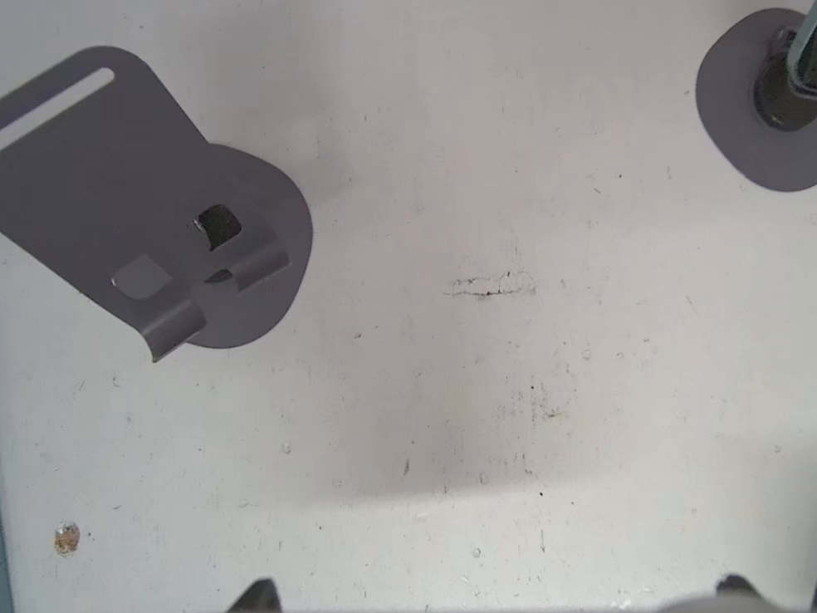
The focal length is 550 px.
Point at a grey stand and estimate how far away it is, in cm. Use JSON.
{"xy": [155, 216], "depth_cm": 17.3}
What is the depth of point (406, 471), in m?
0.248
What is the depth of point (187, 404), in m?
0.244
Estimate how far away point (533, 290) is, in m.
0.260
